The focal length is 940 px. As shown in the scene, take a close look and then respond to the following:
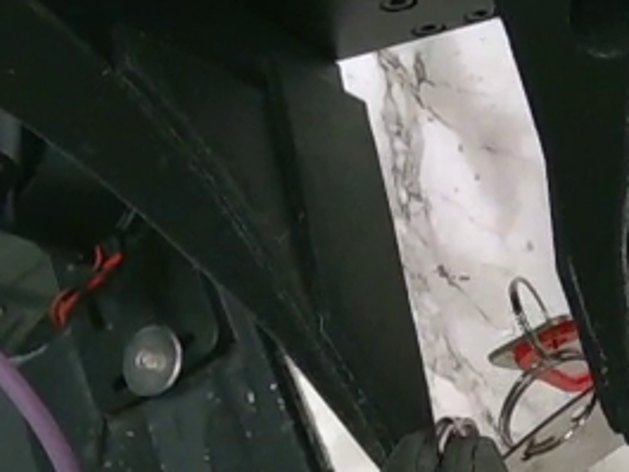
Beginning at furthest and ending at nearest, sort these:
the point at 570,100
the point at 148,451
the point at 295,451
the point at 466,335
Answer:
the point at 148,451, the point at 295,451, the point at 466,335, the point at 570,100

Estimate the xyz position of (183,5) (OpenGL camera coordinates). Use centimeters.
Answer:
(-1.7, 3.0, -13.2)

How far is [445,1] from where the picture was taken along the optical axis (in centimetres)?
15.9

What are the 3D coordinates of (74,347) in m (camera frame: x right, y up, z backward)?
(-0.106, -0.051, -0.442)

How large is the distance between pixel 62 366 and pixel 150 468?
70 millimetres

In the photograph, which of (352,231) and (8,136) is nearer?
(352,231)

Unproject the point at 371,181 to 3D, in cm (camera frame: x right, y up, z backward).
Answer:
(1.0, 1.0, -16.9)

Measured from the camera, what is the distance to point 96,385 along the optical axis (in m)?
0.43

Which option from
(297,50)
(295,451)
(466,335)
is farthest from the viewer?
(295,451)

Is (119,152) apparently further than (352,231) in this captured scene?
No

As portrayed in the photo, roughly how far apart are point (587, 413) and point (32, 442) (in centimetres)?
34.2

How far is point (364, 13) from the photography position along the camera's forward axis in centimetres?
15.9

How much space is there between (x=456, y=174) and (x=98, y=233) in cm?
16.4

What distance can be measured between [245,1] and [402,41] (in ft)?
0.12

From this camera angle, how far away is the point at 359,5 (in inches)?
6.13

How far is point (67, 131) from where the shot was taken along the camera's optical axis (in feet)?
0.41

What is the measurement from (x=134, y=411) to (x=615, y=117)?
338 millimetres

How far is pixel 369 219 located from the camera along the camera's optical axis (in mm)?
164

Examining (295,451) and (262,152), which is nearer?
(262,152)

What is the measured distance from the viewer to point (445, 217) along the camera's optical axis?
1.194 feet

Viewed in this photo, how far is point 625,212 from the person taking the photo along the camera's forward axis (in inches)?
4.71

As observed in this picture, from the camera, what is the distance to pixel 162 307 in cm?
41.7

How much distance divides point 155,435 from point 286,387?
64 mm
